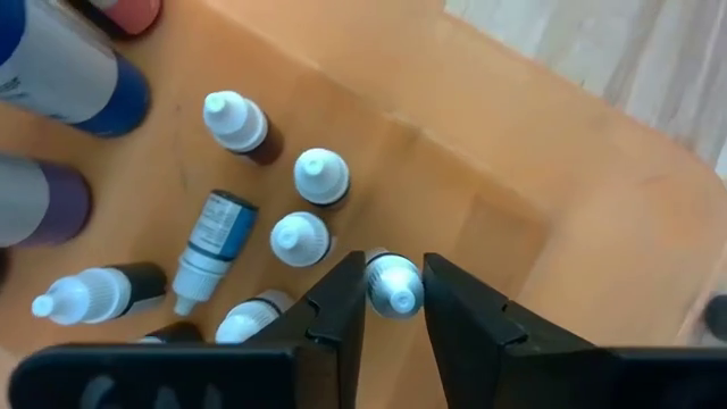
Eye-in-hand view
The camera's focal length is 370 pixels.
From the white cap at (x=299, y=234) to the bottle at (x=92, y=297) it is 68mm.
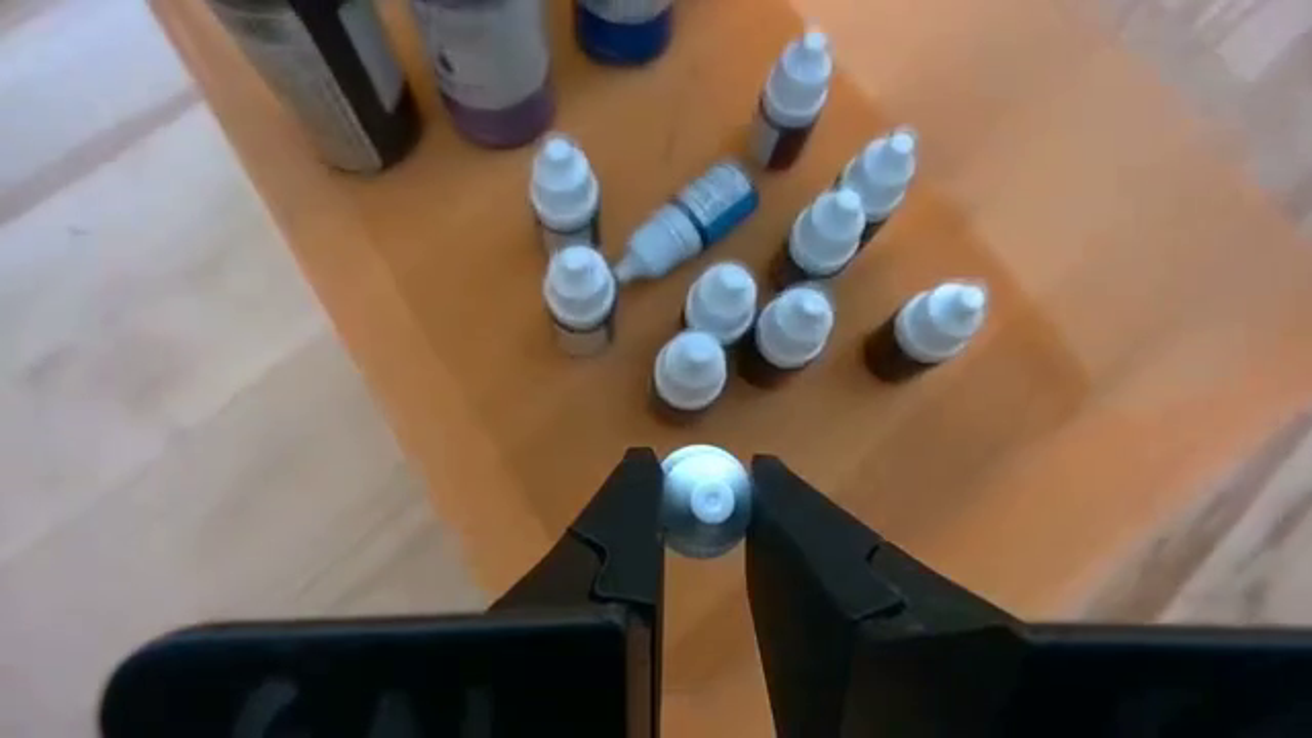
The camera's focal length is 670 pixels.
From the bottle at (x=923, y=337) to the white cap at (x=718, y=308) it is 55mm.
